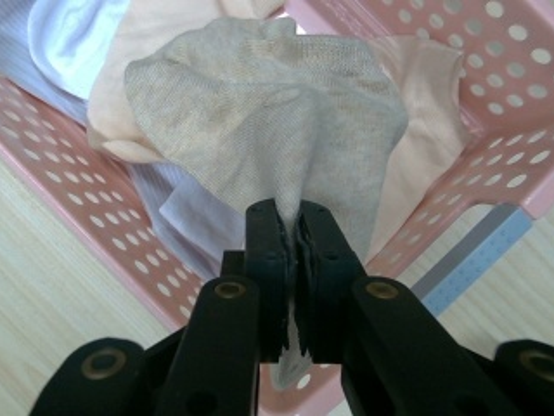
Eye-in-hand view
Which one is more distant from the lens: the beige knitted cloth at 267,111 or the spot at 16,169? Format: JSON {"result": "spot at 16,169"}
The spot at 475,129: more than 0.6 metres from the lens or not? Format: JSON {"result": false}
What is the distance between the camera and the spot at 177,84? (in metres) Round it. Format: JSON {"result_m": 0.14}
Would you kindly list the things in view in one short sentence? There is a black gripper, a pink basket with holes, several beige, peach and pale blue cloths, a blue and grey object, and a pale wood-look surface.
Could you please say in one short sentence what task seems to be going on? The gripper seems to be picking up a cloth from a basket or putting it in.
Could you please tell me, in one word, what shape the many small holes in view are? Round
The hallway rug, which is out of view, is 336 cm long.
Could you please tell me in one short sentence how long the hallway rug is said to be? The hallway rug is said to be 336 cm long.
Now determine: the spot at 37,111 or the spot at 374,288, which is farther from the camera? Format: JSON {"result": "spot at 37,111"}
